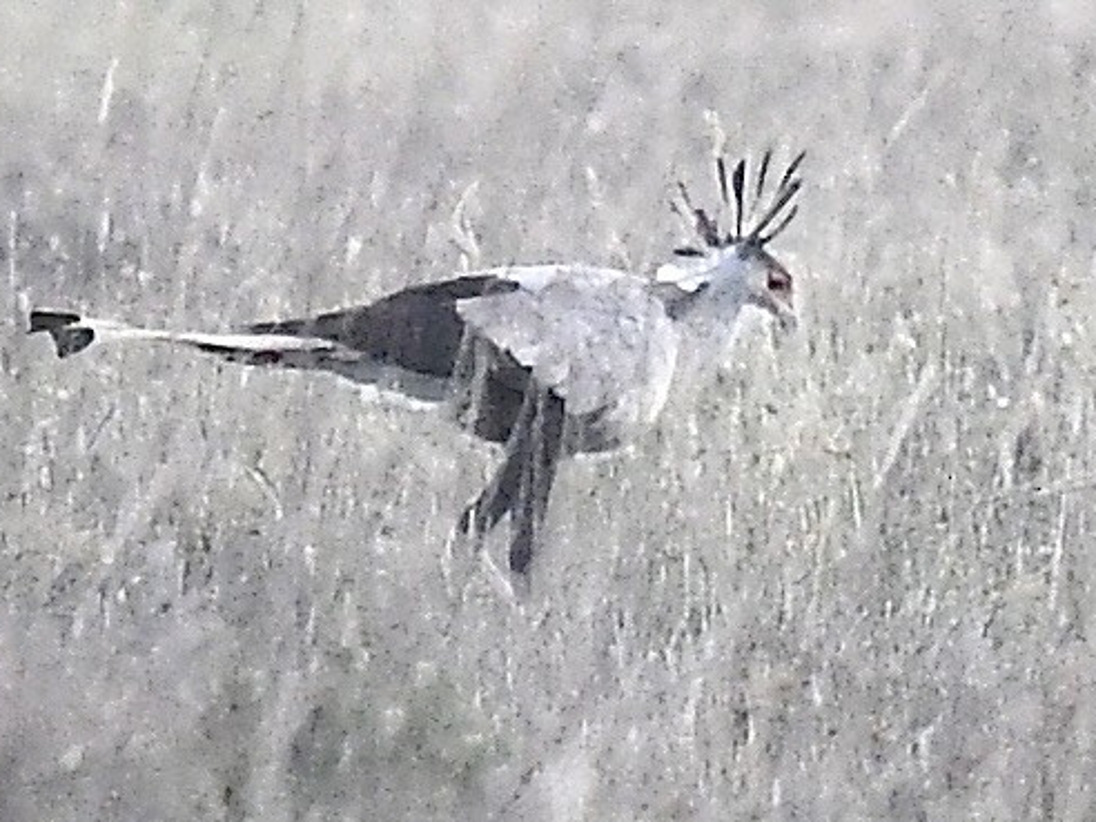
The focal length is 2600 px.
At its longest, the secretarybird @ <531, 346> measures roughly 1.25 metres.
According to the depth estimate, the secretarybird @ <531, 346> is 4.44 metres from the camera.
